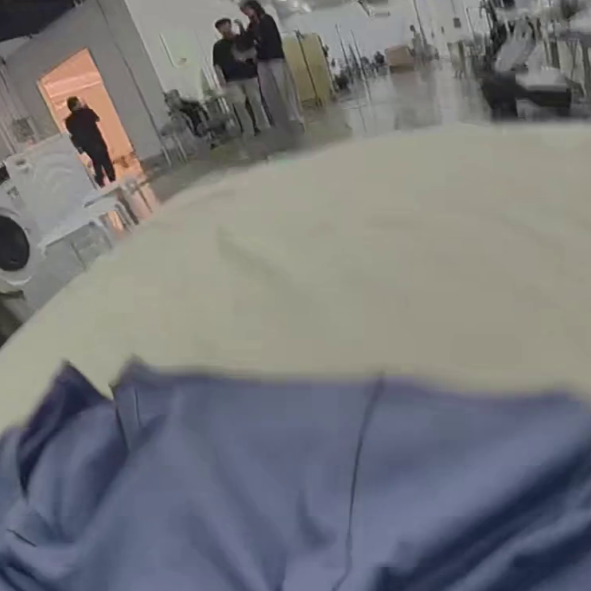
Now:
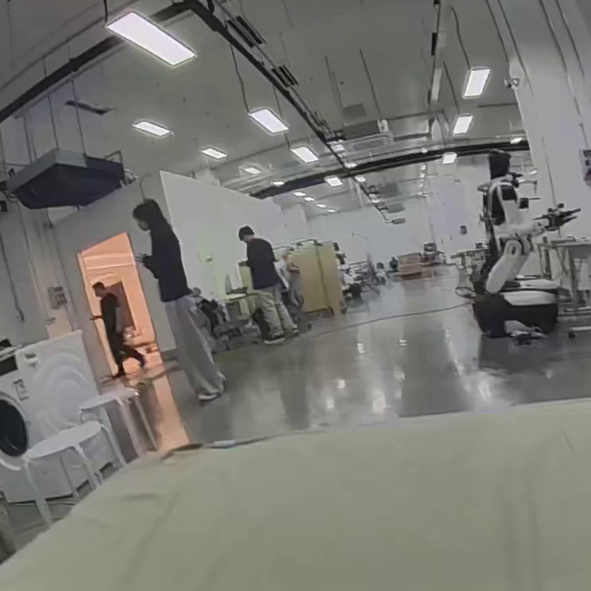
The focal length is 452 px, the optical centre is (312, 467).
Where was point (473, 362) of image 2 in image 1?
hidden
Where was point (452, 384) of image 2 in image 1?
hidden
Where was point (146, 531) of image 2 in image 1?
[236, 208]
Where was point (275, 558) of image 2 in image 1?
[402, 187]
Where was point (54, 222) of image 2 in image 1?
[6, 57]
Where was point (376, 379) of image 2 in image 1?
hidden
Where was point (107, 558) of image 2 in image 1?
[201, 232]
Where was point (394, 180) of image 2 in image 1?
out of view
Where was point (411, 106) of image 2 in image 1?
out of view
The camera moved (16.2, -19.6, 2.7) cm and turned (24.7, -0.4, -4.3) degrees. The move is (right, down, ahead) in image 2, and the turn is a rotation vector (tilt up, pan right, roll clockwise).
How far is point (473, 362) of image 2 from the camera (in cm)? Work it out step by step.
Match in image 1: hidden, so can't triangulate
Depth by eye ≈ 299.8 cm
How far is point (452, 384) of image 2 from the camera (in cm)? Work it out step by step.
Match in image 1: hidden, so can't triangulate
Depth by eye ≈ 266.2 cm
